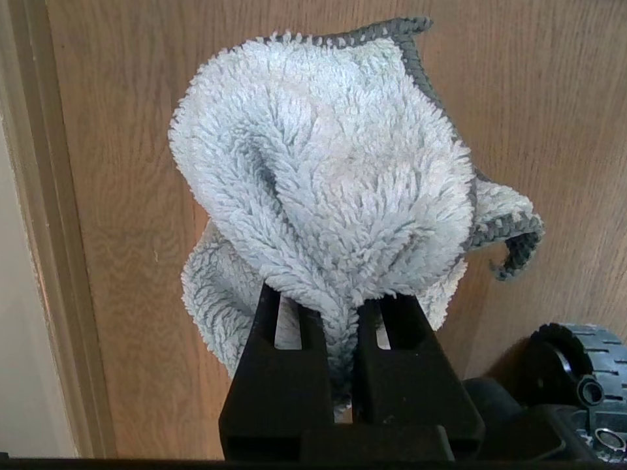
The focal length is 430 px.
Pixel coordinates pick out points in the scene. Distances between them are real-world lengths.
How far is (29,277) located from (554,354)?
57.8 centimetres

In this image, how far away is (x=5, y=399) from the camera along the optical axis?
0.40 meters

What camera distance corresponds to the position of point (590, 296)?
55.3 cm

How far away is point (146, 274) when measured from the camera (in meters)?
0.52

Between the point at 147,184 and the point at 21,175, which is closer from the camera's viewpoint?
the point at 21,175

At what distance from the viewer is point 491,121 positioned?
0.46 meters

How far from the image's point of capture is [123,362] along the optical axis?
0.57 metres

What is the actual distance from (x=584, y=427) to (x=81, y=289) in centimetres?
53.7

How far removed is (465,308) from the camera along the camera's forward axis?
556 millimetres

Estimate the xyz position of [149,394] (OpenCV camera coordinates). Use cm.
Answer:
(-23.7, 23.0, 59.6)

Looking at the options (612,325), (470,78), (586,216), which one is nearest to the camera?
(470,78)

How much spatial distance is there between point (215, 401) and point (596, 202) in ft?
1.81

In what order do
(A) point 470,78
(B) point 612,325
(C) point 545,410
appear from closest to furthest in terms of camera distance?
(C) point 545,410, (A) point 470,78, (B) point 612,325

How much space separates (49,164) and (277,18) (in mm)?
270

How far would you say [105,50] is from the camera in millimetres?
413

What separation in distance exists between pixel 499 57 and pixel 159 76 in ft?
1.12

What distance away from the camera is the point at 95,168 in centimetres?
46.0

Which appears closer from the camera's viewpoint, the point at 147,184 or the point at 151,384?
the point at 147,184

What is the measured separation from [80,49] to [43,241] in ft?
0.64

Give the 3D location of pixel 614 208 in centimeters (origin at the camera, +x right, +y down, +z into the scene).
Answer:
(34.4, -3.0, 50.7)

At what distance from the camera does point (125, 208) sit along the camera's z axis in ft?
1.58

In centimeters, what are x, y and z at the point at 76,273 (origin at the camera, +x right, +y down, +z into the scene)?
(-27.7, 4.6, 48.2)

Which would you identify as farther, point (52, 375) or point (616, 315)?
point (616, 315)
